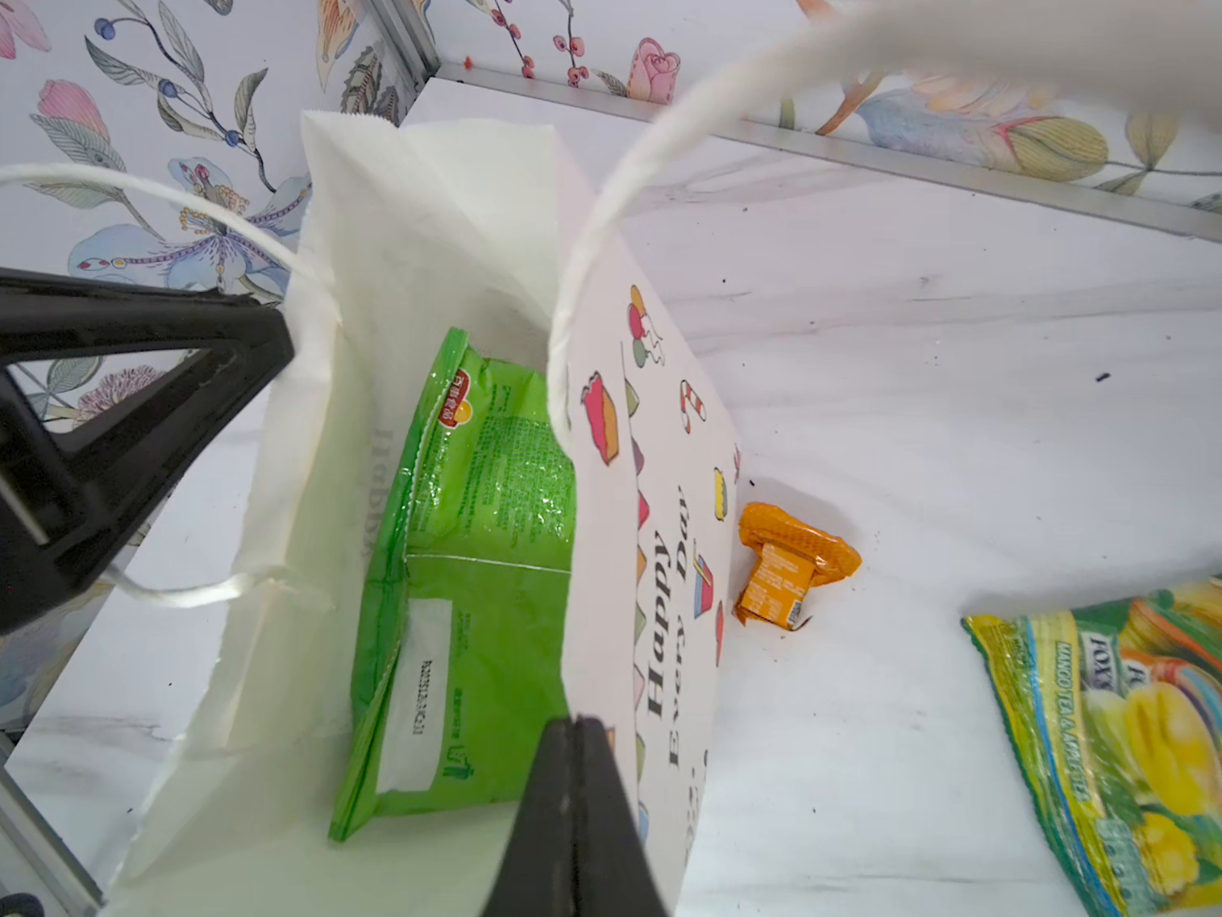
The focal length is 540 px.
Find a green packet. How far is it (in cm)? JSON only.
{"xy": [1182, 706], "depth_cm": 26.1}
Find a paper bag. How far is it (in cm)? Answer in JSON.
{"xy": [446, 212], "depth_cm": 16.4}
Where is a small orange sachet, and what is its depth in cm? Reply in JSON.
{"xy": [806, 558], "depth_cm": 33.0}
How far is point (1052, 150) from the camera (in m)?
0.382
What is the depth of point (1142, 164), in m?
0.365
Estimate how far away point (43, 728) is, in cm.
44.4
